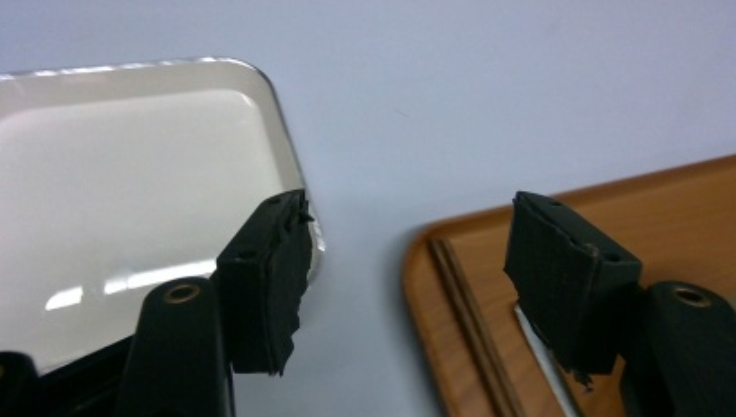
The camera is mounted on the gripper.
(1) Is pixel [684, 83] farther from the camera than pixel [379, 239], or is it the other way around? Use a full sentence.
Solution: As for pixel [684, 83] and pixel [379, 239], the farther away is pixel [684, 83].
(2) At what distance from the camera does pixel [635, 407] appear? [millimeters] Use a full sentence.
Solution: Pixel [635, 407] lies at roughly 65 mm from the camera.
(3) Any idea how far pixel [379, 239] is from pixel [635, 407]? [millimeters] Use a full sentence.
Solution: From pixel [379, 239] to pixel [635, 407] it is 147 mm.
(4) How far off is pixel [0, 231] from whoever took this picture? [millimeters] Use a full sentence.
Solution: As far as I can tell, pixel [0, 231] is 173 mm from the camera.
(5) At what distance from the camera does pixel [596, 78] appear? [millimeters] Use a full sentence.
Solution: The camera sees pixel [596, 78] at a depth of 312 mm.
(6) Next, the distance between pixel [644, 148] and pixel [0, 231]. [millimeters] Use a full sentence.
Solution: The Euclidean distance from pixel [644, 148] to pixel [0, 231] measures 382 mm.
(7) Calculate the distance from pixel [533, 64] to pixel [596, 78]. [millimeters] Use a full sentence.
Solution: The vector from pixel [533, 64] to pixel [596, 78] has a length of 56 mm.
